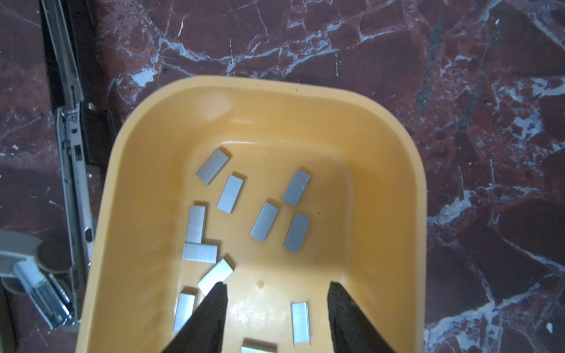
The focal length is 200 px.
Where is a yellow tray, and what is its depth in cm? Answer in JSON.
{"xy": [283, 128], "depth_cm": 14.9}
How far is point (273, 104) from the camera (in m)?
0.119
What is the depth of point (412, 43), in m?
0.181
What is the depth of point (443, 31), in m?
0.183
